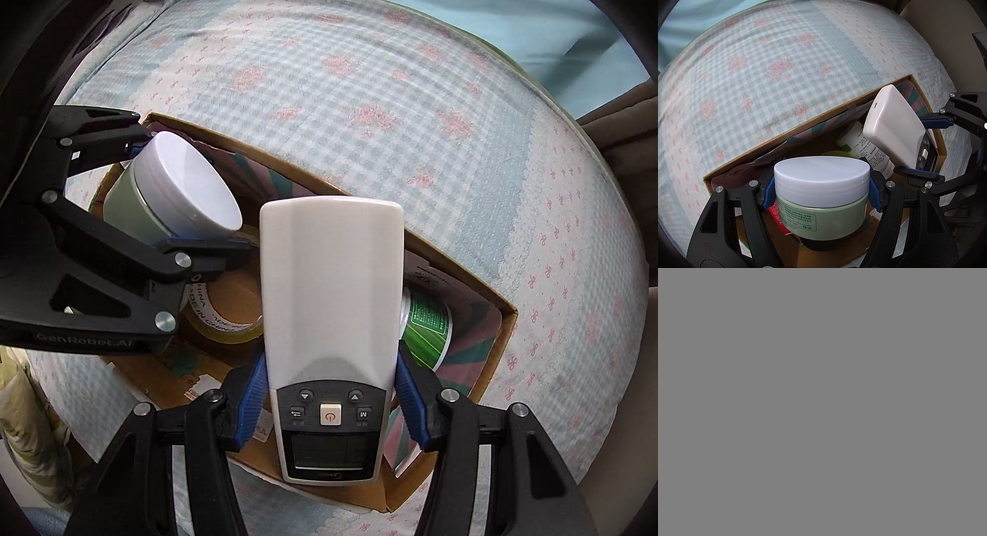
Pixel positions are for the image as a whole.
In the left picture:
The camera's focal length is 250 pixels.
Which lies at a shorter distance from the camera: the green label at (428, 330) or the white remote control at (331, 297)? white remote control
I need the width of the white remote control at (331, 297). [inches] 2.2
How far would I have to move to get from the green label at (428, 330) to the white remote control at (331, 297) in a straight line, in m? 0.092
